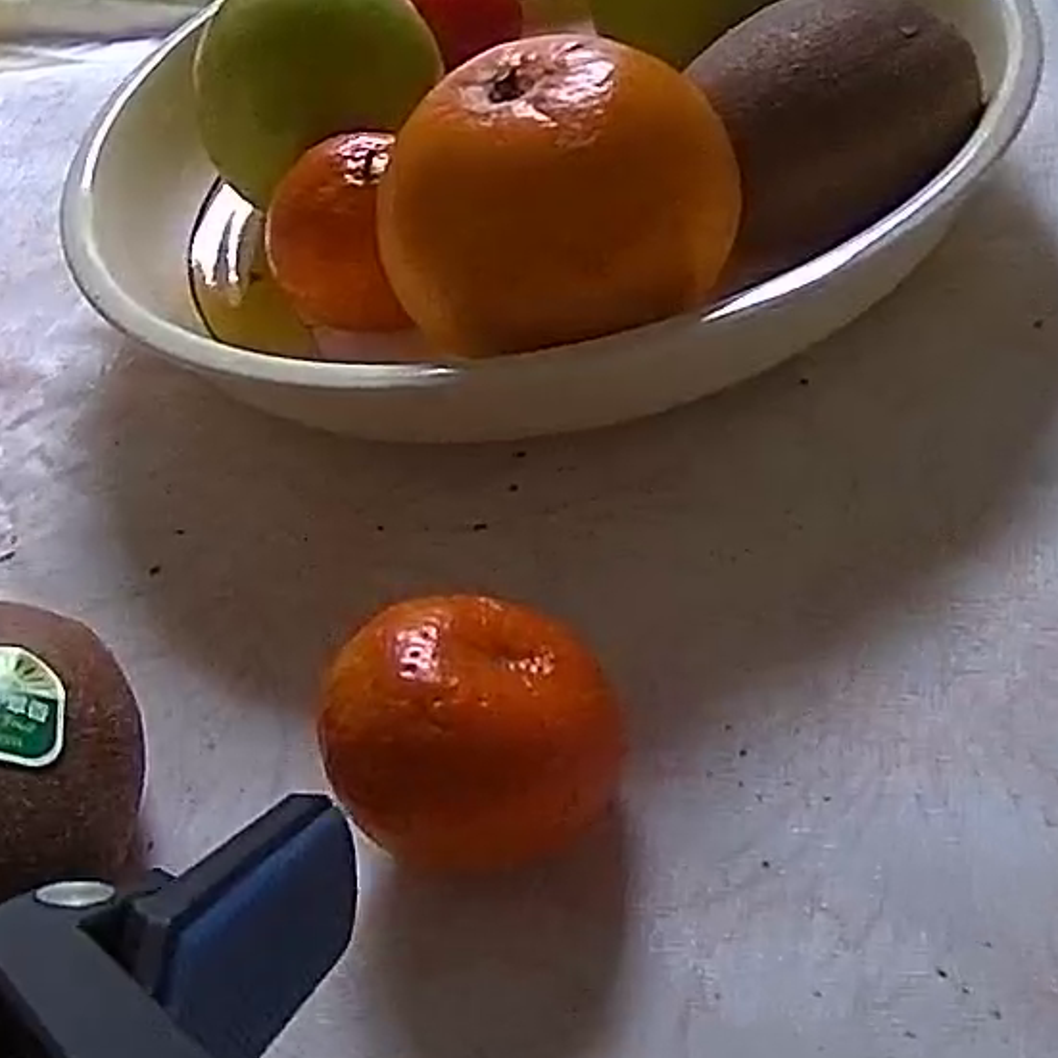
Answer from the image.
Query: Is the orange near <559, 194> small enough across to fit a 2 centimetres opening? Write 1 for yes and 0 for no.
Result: 0
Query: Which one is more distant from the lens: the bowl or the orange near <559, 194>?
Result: The bowl
